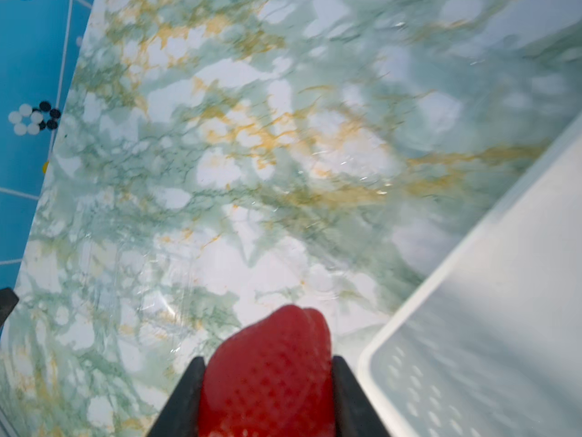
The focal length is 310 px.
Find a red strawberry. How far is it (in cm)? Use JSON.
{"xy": [266, 414], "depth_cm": 6.5}
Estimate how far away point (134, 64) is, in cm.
40.3
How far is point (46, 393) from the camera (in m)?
0.423
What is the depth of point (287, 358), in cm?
7.3
